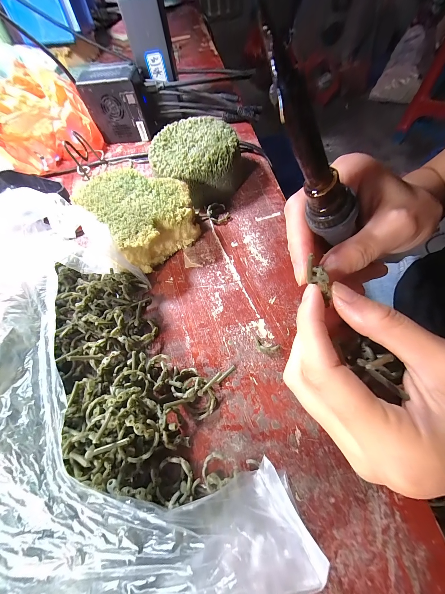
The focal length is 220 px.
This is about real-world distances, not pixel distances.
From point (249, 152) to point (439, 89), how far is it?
5.434 feet

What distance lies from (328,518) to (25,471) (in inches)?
6.54

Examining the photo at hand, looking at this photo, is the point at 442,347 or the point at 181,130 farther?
the point at 181,130

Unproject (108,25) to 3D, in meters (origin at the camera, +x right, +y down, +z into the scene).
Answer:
(-0.297, -0.706, 0.576)

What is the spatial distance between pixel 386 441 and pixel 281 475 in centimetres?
9.0

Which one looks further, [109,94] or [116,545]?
[109,94]

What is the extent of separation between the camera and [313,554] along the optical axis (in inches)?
3.63

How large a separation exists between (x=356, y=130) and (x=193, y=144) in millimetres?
1950

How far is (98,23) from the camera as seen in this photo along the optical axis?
568mm

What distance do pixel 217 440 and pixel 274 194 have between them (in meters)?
0.253

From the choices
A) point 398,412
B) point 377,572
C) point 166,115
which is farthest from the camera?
point 166,115

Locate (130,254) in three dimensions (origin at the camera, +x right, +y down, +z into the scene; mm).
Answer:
(-83, -38, 200)

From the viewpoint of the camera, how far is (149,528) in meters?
0.096

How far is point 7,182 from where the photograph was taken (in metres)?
0.290

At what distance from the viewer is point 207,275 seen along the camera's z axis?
218mm

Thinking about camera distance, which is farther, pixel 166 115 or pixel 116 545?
pixel 166 115

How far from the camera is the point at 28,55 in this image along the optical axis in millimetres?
401

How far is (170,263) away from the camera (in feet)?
0.752

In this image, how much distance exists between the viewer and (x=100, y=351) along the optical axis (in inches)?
6.72

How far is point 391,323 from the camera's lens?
0.095 meters

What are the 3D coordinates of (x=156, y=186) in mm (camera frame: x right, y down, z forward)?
(-65, -108, 216)

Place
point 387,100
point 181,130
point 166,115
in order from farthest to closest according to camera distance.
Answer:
1. point 387,100
2. point 166,115
3. point 181,130

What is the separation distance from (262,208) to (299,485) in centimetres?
24.7
